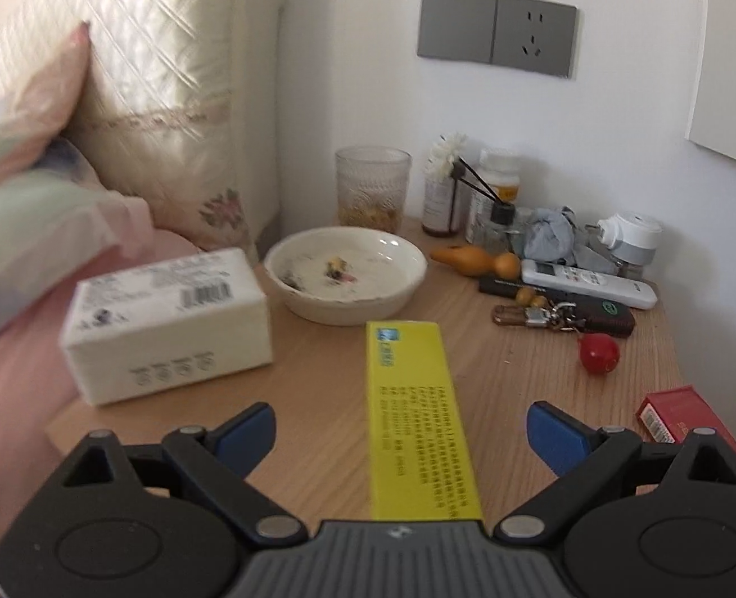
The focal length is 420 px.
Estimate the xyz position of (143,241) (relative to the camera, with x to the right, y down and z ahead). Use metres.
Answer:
(-0.234, -0.060, 0.387)

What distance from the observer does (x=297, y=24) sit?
0.465m

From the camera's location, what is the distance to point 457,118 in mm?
451

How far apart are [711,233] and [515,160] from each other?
0.259 metres

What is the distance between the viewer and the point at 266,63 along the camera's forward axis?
0.469m

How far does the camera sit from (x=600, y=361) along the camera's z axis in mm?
269

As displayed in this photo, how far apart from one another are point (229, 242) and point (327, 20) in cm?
31.7

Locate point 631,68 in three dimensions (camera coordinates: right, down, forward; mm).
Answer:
(275, -251, 331)

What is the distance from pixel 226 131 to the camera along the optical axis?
457 millimetres

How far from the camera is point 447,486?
14.7cm

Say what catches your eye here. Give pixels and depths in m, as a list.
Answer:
- red ball (599, 354): 0.269 m
- yellow box (420, 419): 0.178 m
- bowl (347, 273): 0.384 m
- tissue pack (170, 324): 0.232 m

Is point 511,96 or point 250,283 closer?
point 250,283

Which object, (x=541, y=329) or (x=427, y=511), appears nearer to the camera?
(x=427, y=511)

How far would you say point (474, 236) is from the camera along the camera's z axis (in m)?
0.421

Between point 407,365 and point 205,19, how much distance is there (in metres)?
0.454

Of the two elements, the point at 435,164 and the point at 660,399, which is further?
the point at 435,164

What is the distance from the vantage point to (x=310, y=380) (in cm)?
27.1

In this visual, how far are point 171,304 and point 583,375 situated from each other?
0.289m
